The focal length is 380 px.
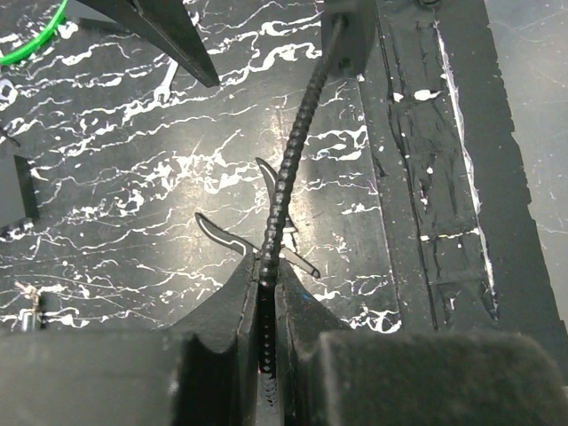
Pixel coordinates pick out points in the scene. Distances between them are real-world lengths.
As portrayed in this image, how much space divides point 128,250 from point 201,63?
0.361 meters

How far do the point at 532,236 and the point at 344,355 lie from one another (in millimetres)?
460

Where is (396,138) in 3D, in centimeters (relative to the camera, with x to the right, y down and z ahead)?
(13.3, -8.8, 46.1)

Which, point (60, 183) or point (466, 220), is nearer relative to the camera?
point (466, 220)

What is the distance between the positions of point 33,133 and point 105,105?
0.133m

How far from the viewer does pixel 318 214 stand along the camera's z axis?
0.468m

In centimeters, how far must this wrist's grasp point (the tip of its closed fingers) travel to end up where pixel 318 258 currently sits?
31.8

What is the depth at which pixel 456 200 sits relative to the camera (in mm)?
436

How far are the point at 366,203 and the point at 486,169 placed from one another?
0.445 ft

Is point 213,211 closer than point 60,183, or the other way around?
point 213,211

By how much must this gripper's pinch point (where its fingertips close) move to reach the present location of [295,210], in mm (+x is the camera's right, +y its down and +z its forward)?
(21, -22, 325)

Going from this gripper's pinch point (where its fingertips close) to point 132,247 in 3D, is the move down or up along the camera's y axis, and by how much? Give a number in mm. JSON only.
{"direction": "down", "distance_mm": 28}

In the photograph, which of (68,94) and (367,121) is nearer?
(367,121)

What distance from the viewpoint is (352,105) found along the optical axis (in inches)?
18.59

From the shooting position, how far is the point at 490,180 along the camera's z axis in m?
0.427

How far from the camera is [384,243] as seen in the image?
44.7 centimetres

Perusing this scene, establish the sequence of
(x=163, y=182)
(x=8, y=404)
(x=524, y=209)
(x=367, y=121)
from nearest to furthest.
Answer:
(x=8, y=404) → (x=524, y=209) → (x=367, y=121) → (x=163, y=182)

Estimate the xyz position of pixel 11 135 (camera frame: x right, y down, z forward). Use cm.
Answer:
(-43.0, -12.3, 58.9)

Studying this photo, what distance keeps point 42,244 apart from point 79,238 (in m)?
0.066

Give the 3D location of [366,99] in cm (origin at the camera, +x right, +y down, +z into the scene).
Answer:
(10.1, -13.8, 47.3)

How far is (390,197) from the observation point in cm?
45.4

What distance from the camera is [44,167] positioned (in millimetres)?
568

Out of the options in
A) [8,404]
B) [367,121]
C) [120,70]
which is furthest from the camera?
[120,70]

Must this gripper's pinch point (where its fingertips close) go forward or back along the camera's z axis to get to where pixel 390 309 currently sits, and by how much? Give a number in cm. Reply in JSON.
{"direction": "forward", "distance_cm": 28.9}

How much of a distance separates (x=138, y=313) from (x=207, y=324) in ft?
1.562

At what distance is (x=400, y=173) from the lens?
0.455 m

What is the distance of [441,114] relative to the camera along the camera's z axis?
450 mm
